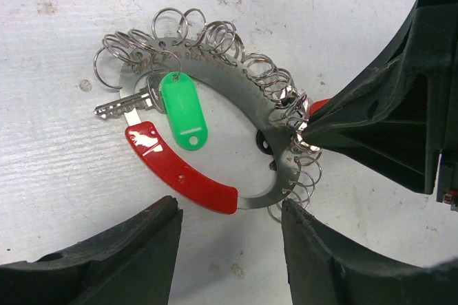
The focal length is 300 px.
Q: Teleop check — nudging the hand 8.3 centimeters forward, would it still be short of the green key @ 183,109? True or false?
A: False
Q: Camera view: the green key @ 183,109 left or right of the gripper?
A: left
